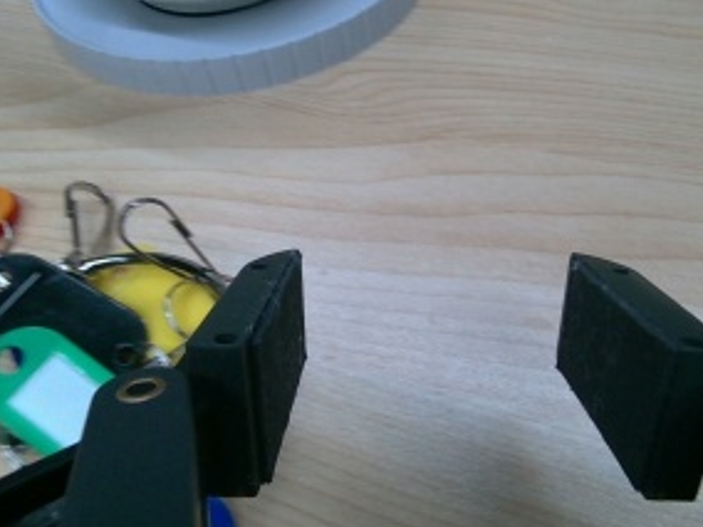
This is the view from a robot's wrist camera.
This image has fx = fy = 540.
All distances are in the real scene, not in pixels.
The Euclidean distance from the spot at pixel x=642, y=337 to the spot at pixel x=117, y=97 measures 7.9 inches.
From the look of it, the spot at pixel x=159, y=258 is 5.8 inches from the camera.
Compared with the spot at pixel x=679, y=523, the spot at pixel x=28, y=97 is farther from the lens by 4.1 inches.
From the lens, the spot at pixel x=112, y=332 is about 5.2 inches away.
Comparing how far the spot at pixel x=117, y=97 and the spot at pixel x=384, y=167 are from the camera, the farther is the spot at pixel x=117, y=97.
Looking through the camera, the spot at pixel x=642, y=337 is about 2.8 inches away.
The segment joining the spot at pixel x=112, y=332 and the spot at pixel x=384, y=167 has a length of 3.6 inches.
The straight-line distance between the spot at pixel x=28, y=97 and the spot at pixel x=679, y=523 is 9.8 inches.
